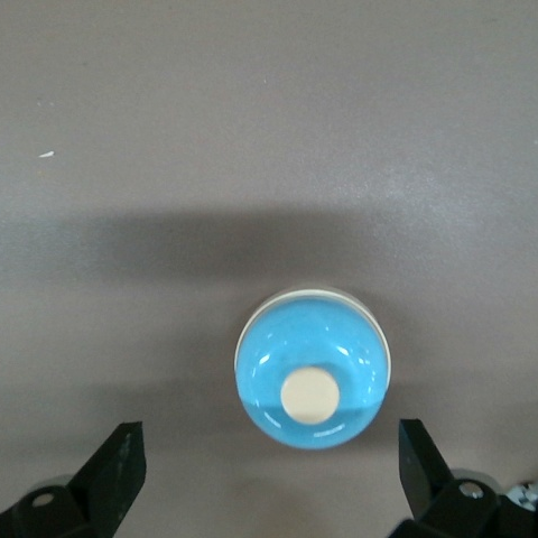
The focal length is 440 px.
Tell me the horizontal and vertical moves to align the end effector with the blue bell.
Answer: 0.015 metres right and 0.028 metres up to line up with the blue bell.
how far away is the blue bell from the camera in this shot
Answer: 0.146 metres from the camera.
